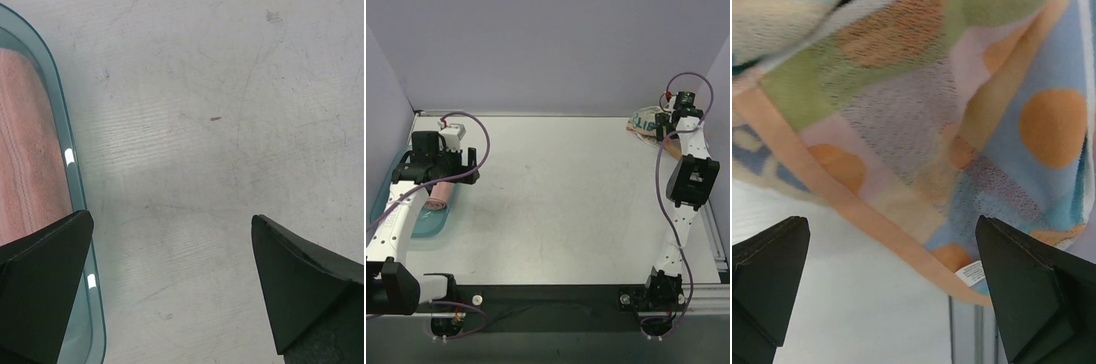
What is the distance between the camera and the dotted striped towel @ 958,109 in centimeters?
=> 17.8 centimetres
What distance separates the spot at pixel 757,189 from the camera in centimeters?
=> 17.3 centimetres
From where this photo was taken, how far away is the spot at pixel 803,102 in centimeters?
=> 14.0 centimetres
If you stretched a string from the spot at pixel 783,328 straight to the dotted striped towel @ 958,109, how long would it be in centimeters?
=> 13.6 centimetres
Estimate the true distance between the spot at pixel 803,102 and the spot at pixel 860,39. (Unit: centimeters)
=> 3.9 centimetres
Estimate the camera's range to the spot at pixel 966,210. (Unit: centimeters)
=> 23.0 centimetres
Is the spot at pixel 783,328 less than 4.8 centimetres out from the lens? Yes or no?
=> No
